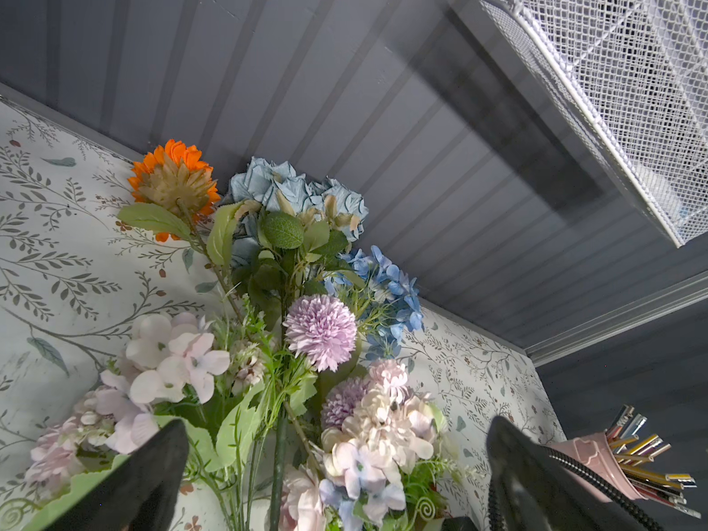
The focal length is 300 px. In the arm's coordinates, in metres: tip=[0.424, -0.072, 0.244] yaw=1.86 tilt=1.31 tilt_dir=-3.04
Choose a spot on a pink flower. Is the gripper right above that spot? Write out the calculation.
Pink flower: at (319, 320)
Where the gripper would land: (161, 526)
Offset right in the image ≈ 0.055 m
Offset up in the image ≈ 0.120 m
Image right, in the arm's axes = (cos(yaw), sin(yaw)) = (cos(1.86), sin(1.86)) = (-0.285, 0.958)
Image up, in the arm's axes = (-sin(yaw), cos(yaw)) = (-0.958, -0.285)
Move = offset right * image right + offset up * image up = 0.055 * (-0.285, 0.958) + 0.120 * (-0.958, -0.285) = (-0.131, 0.018) m
New position = tip + move = (0.424, -0.072) + (-0.131, 0.018) = (0.293, -0.054) m
Distance to move = sqrt((-0.131)^2 + 0.018^2) = 0.132 m
Lined up (within 0.02 m)? 0.132 >= 0.02, so no
